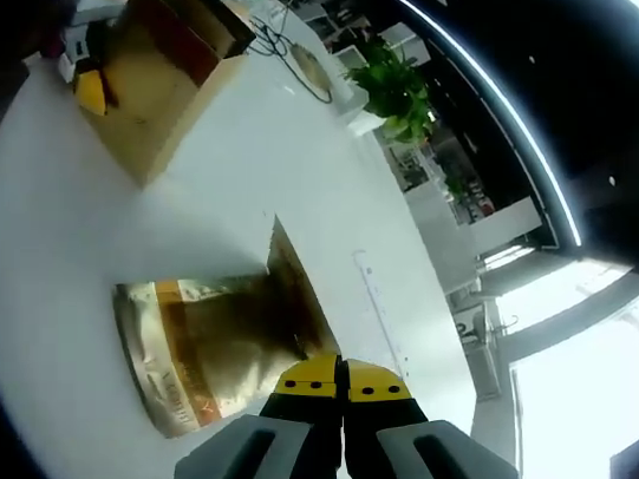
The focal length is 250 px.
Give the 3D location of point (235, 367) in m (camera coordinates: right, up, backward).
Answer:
(-0.074, -0.107, -0.185)

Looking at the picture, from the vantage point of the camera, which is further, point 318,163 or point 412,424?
point 318,163

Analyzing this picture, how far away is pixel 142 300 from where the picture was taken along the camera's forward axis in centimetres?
15.0

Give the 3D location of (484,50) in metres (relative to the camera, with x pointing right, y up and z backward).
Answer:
(2.295, 2.822, -2.272)

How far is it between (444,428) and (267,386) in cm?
19.1

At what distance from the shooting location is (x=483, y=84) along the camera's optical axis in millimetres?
3019

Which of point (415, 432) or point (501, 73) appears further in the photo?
point (501, 73)

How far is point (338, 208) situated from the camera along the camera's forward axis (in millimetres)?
494

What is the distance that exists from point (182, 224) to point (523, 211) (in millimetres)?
5478

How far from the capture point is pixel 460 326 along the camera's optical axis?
204.1cm

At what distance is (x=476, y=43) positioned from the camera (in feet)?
7.596

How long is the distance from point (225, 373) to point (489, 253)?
5578 mm

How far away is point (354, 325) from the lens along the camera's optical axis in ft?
1.218

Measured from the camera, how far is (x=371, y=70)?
1.930 feet

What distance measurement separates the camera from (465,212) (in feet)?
16.187

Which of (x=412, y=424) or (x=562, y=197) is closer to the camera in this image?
(x=412, y=424)

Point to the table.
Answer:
(70, 195)

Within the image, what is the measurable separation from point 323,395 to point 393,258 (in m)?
0.576

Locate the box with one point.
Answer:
(170, 59)
